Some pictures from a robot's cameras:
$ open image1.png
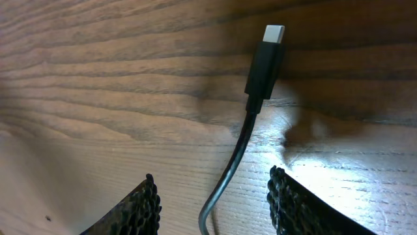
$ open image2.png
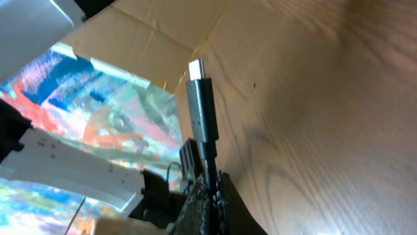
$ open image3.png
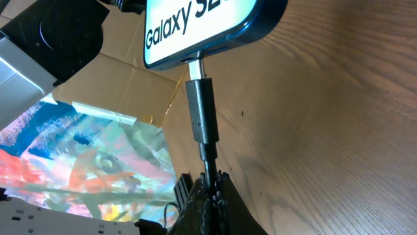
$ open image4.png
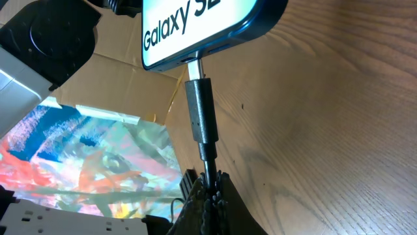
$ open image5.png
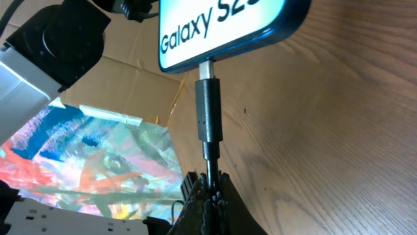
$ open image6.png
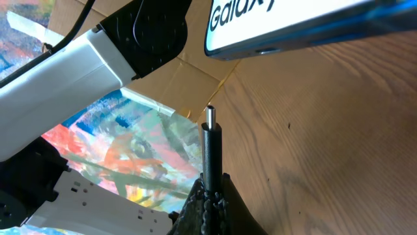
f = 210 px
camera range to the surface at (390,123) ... 291 mm
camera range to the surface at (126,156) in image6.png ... 1032 mm
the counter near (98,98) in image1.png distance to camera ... 156 mm
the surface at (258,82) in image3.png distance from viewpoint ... 449 mm
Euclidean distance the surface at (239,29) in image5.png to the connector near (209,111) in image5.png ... 34 mm
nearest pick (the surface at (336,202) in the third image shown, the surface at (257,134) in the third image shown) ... The surface at (336,202) in the third image shown
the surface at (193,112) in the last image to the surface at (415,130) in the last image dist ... 736 mm
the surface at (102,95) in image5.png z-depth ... 796 mm
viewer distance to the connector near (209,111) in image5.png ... 87 mm
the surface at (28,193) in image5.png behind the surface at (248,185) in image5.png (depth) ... 508 mm
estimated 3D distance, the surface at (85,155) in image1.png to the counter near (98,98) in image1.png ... 76 mm
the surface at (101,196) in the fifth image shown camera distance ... 1055 mm
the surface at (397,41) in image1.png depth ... 71 mm
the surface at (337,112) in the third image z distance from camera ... 292 mm
